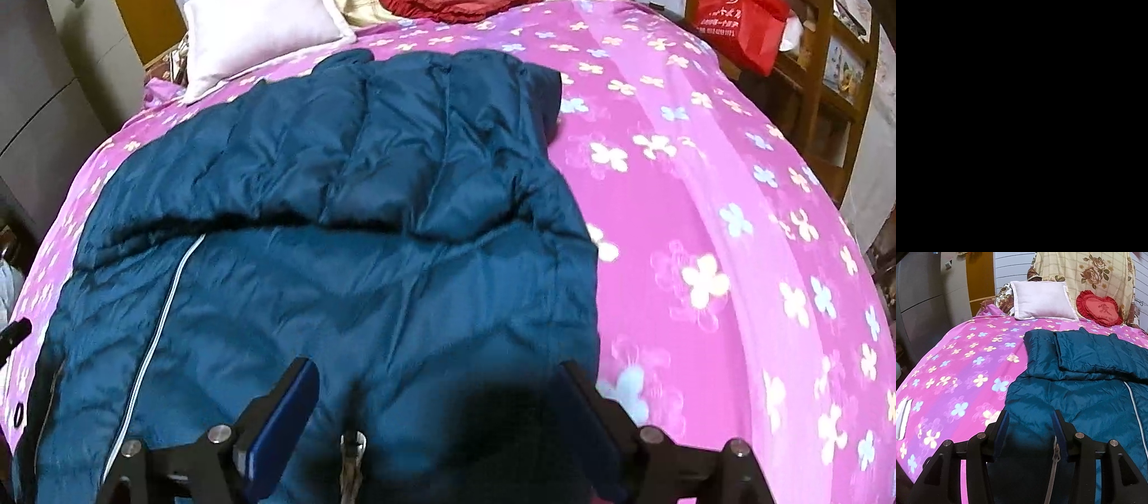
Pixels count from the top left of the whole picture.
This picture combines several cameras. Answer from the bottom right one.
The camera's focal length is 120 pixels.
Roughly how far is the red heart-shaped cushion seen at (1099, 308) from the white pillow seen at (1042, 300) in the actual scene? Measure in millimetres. They're about 505 millimetres apart.
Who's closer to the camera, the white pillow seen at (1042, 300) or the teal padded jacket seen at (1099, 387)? The teal padded jacket is nearer.
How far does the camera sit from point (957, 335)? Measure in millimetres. Depth: 510 millimetres.
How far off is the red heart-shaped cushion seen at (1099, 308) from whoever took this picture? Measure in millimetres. It's 698 millimetres away.
